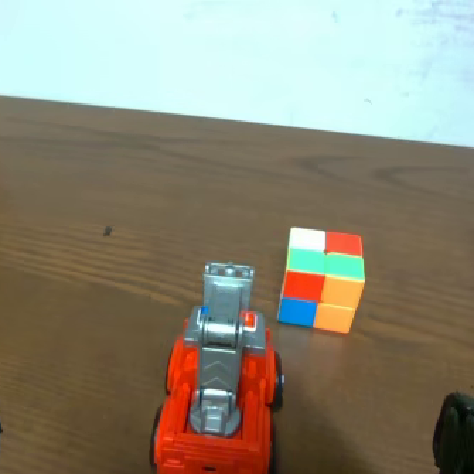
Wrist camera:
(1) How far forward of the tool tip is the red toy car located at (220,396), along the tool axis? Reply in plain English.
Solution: Along the tool axis, the red toy car located at (220,396) sits beyond the tool tip by 9.1 cm.
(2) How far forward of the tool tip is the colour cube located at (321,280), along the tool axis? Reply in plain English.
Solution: Along the tool axis, the colour cube located at (321,280) sits beyond the tool tip by 18.6 cm.
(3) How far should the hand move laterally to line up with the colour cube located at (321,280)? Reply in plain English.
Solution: The lateral move that lines the hand up with the colour cube located at (321,280) is 7.3 cm to the right.
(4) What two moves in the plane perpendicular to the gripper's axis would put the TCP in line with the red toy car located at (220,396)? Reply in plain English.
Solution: The alignment correction needed for the red toy car located at (220,396) in the gripper's frame is 0.6 cm to the right and 8.0 cm down.
